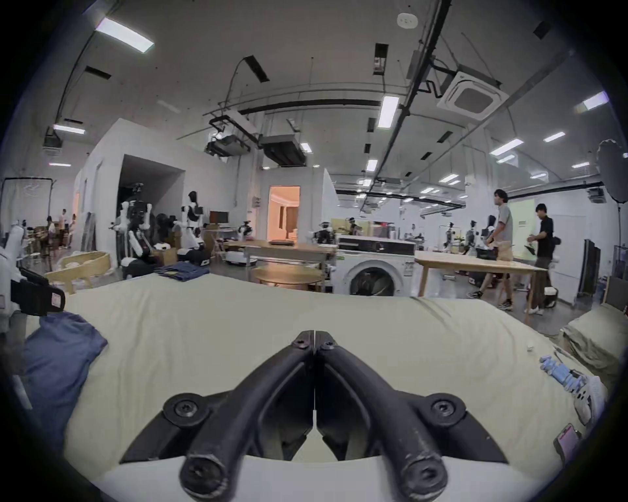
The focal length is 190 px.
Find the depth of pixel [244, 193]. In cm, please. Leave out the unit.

580.6

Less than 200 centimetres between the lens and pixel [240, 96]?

no

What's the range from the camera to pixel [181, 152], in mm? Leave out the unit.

3643

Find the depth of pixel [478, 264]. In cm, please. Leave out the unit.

110.9

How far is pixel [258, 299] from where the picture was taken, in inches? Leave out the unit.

30.5

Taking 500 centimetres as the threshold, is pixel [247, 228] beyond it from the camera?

no

